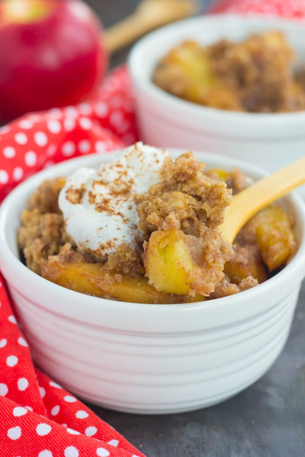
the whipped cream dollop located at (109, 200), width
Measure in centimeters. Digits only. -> 4.1
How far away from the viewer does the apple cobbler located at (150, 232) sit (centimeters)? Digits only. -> 27.7
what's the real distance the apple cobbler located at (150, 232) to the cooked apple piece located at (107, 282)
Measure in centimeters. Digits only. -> 2.2
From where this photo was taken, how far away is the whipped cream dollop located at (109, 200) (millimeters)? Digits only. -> 287
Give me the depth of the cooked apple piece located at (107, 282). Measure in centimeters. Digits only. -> 27.0
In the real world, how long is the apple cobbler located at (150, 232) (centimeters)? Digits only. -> 8.7
